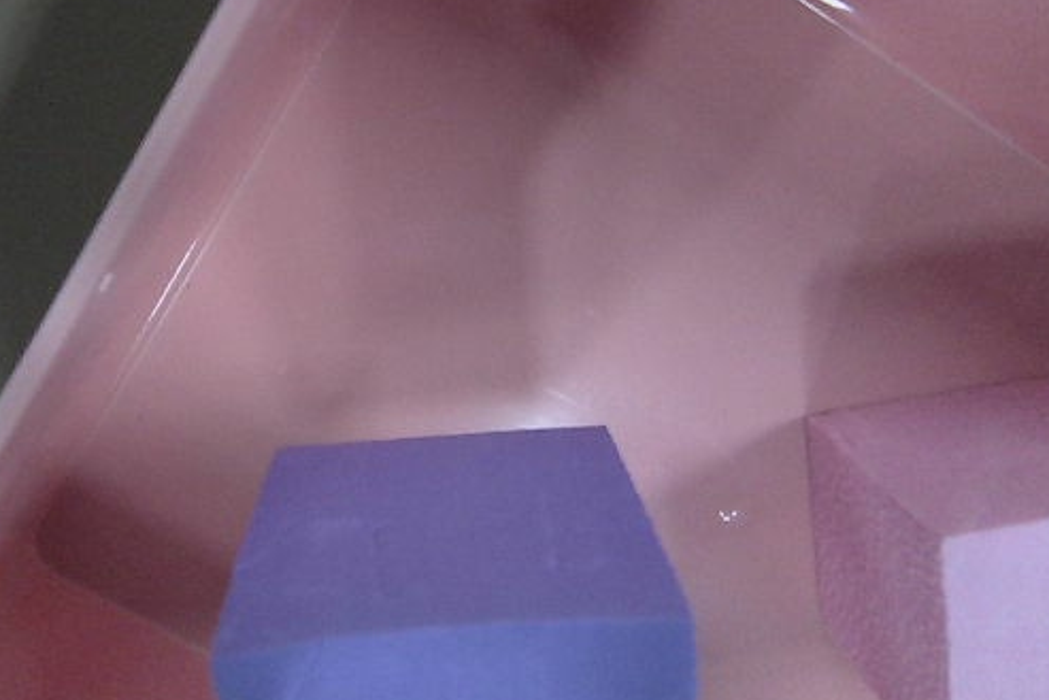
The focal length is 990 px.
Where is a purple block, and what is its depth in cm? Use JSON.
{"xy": [454, 588], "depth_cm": 12.3}
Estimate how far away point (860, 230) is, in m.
0.24
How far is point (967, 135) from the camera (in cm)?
23.3
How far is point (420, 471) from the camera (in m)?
0.15
